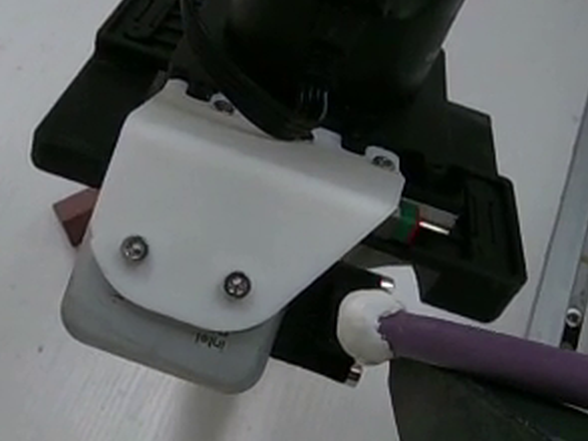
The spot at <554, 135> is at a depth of 45.1cm.
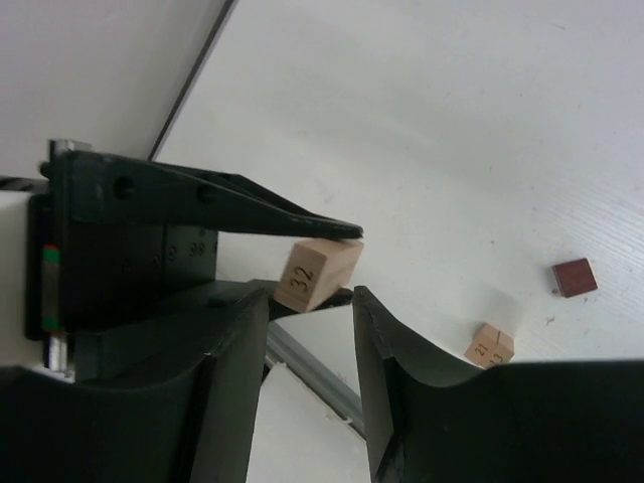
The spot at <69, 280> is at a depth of 12.8cm.
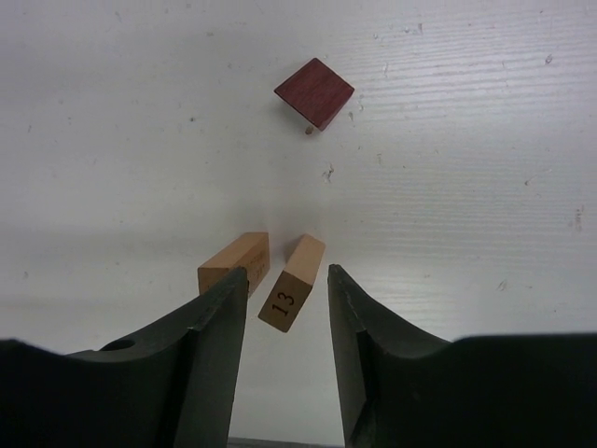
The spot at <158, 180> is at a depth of 22.9cm.
